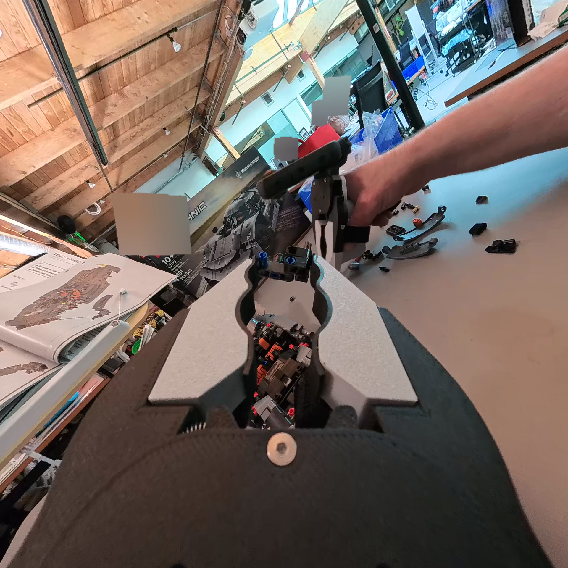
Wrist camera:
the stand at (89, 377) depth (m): 0.34
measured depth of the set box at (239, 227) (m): 0.61
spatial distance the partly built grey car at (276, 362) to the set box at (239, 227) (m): 0.44
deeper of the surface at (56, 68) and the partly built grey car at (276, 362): surface at (56, 68)
